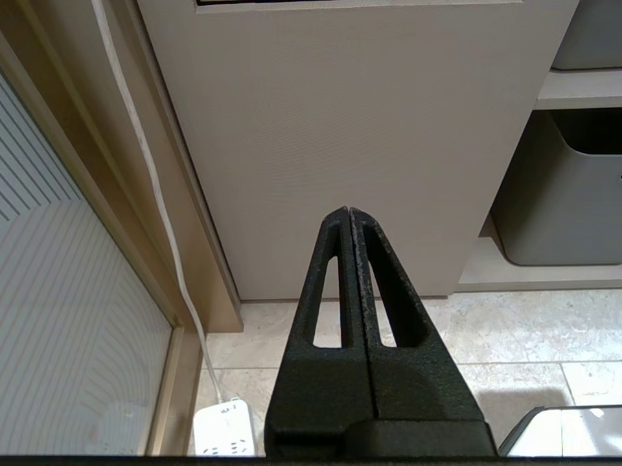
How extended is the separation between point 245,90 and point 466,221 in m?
0.376

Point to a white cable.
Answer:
(156, 195)

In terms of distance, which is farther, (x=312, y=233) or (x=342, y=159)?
(x=312, y=233)

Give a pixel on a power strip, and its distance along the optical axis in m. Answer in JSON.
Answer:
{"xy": [225, 427], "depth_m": 0.682}

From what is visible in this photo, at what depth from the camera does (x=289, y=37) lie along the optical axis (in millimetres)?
413

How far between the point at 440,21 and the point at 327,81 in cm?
12.4

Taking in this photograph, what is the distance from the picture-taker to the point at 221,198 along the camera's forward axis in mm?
598

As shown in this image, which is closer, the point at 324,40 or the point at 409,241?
the point at 324,40

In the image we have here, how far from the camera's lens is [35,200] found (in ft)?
1.222

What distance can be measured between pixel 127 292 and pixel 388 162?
1.233 feet

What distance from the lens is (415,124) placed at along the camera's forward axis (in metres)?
0.497

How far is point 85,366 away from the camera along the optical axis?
0.451m

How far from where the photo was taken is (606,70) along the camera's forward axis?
51.1 centimetres

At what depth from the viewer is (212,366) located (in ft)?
2.568

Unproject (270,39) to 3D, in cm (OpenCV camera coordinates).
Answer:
(-4.1, -18.9, 41.6)

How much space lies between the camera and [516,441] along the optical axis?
0.447 meters

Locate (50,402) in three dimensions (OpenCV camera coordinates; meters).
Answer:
(-0.244, 0.159, 0.391)

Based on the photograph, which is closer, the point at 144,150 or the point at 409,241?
the point at 144,150

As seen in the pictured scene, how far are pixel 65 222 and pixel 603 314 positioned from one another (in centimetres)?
90.1
